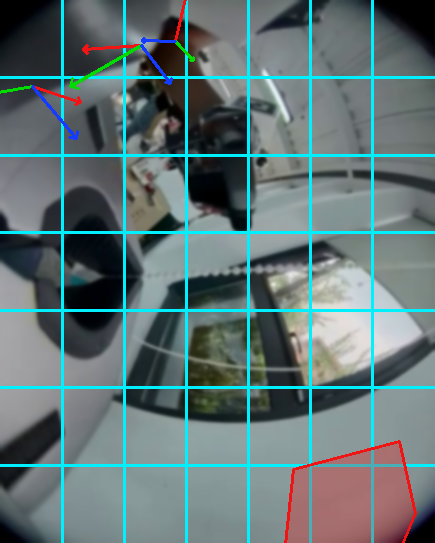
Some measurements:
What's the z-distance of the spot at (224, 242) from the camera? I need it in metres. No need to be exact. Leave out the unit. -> 0.82
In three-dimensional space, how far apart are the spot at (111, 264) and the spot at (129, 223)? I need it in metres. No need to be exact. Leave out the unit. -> 0.03
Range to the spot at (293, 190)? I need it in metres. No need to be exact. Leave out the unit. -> 1.40
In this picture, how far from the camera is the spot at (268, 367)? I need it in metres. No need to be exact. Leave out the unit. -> 0.37
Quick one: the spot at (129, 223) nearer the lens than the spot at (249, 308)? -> yes
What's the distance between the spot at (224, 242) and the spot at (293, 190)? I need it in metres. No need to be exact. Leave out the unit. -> 1.27
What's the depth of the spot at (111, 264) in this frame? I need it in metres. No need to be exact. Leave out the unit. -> 0.09
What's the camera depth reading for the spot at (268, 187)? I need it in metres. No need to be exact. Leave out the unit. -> 3.02
